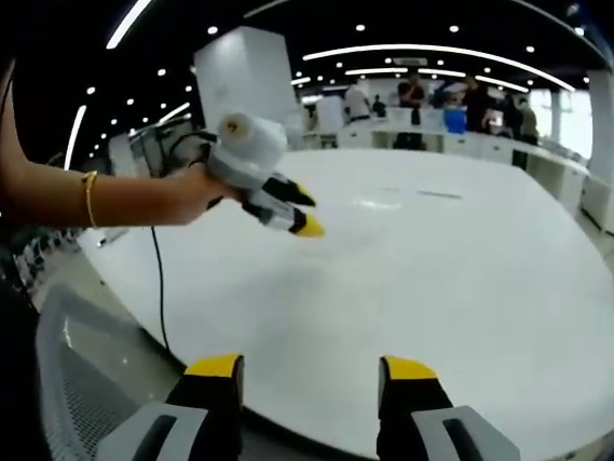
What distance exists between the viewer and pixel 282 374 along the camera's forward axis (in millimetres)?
201

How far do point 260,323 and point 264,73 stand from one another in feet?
10.106

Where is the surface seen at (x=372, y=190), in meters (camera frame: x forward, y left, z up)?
(0.598, -0.178, 0.110)

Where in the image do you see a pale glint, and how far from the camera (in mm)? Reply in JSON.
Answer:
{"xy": [378, 202], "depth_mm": 526}

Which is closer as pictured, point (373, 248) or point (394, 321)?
point (394, 321)

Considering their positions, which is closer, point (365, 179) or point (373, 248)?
point (373, 248)

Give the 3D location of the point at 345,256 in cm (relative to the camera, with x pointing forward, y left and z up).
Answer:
(36.2, -6.2, -4.1)

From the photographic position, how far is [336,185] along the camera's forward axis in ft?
2.190

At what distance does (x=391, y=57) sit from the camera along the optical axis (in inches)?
157.60

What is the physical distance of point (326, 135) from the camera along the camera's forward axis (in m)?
2.565

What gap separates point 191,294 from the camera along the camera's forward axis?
33.1 centimetres

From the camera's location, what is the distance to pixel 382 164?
0.826 m

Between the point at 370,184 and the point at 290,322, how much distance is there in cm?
49.9

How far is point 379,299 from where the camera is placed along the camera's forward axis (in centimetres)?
27.1

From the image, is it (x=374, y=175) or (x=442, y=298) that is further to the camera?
(x=374, y=175)

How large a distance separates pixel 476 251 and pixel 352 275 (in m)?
0.229

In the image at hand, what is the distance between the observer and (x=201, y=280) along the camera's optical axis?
1.182ft

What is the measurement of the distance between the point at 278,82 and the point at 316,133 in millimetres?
1024
